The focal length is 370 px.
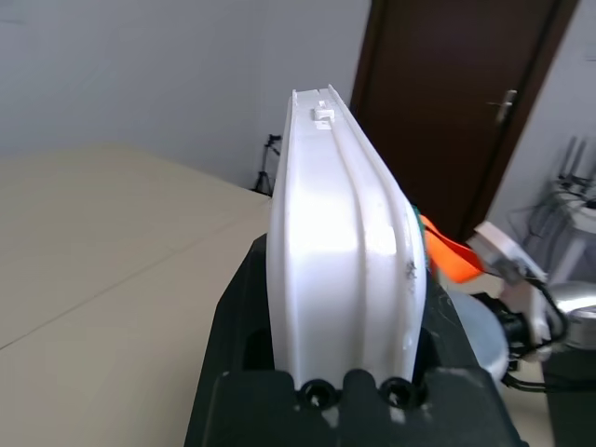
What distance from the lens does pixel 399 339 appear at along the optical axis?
0.072 m

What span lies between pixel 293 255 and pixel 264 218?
74.2 centimetres

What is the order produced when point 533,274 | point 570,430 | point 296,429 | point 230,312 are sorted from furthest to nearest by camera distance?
point 570,430 > point 533,274 > point 230,312 > point 296,429

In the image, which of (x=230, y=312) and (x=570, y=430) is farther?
(x=570, y=430)

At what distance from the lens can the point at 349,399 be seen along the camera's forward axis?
6.1 cm

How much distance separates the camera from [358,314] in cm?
7.2

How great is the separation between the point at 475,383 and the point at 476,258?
28.6cm

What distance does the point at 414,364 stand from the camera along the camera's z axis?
0.076 metres

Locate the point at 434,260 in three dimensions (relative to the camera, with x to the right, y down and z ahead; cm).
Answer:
(11.1, 2.9, 30.1)

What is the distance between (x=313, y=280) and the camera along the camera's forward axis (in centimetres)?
7.1

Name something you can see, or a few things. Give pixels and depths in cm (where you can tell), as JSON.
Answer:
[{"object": "dark door", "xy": [446, 102]}, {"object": "pencil case", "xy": [345, 242], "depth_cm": 7.2}]

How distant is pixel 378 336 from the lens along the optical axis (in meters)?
0.072

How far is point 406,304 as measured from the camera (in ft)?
0.232

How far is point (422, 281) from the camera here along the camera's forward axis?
0.237 ft

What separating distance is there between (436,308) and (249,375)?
0.044m

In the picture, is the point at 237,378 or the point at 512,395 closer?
the point at 237,378

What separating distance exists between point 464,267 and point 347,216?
271mm

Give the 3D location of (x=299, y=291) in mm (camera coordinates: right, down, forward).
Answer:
(0, 13, 71)
